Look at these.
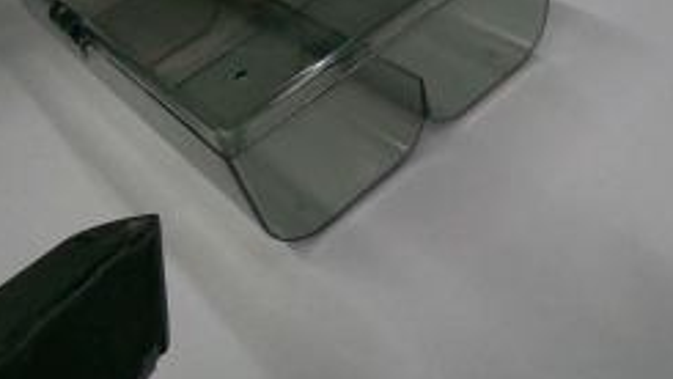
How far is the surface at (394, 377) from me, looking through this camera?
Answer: 14cm
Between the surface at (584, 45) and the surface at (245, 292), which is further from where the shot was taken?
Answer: The surface at (584, 45)
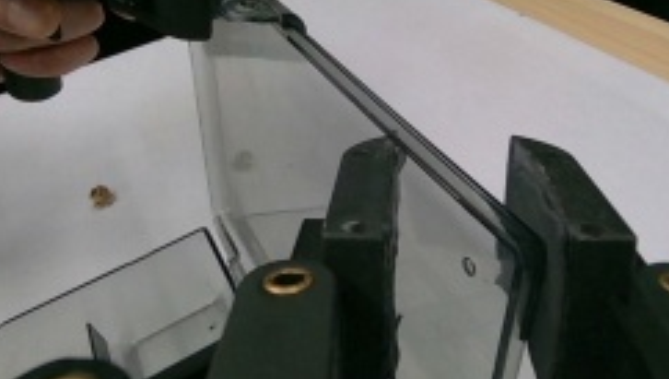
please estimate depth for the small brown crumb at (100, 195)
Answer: 38cm
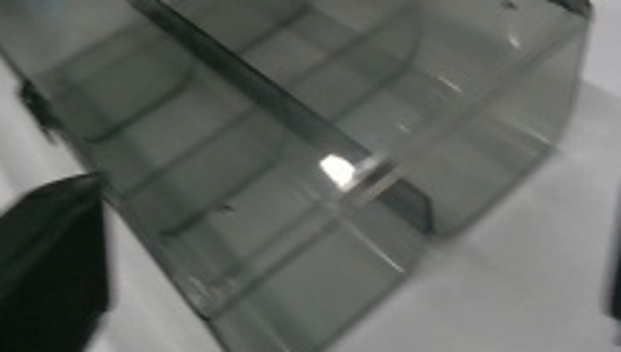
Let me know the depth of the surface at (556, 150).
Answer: 19cm
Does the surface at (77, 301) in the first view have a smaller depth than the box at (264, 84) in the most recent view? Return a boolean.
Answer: True
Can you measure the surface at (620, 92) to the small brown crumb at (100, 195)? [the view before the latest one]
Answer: 33cm
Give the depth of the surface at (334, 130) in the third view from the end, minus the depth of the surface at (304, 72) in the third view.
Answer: -7cm
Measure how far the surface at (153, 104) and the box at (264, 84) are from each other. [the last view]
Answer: 6cm
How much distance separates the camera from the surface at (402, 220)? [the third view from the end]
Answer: 17cm
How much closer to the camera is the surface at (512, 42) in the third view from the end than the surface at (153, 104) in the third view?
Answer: 4cm
